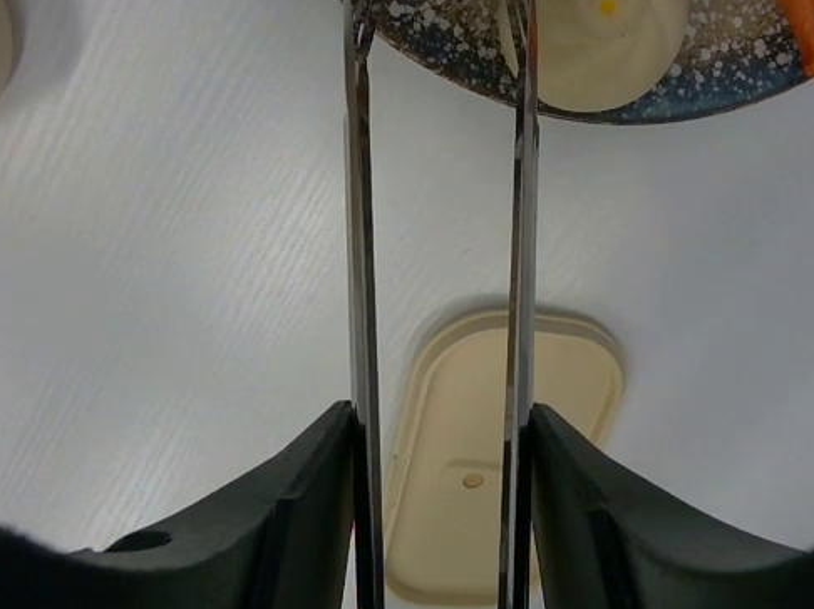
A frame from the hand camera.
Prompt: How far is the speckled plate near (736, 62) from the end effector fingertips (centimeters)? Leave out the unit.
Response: 17.4

